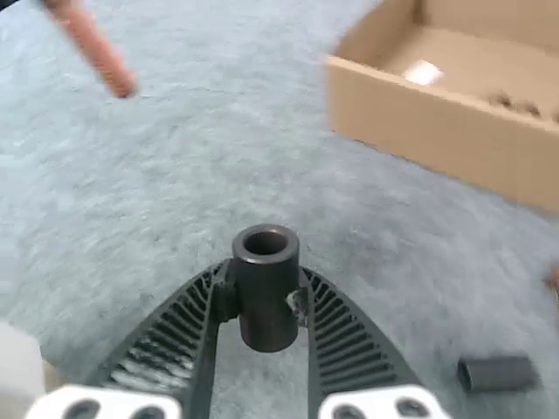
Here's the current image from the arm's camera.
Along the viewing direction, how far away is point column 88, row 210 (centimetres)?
Approximately 31.5 cm.
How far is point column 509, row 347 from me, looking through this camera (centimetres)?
Approximately 22.4 cm.
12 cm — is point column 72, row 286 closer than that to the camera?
No.
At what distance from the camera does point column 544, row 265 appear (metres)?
Approximately 0.250 m.
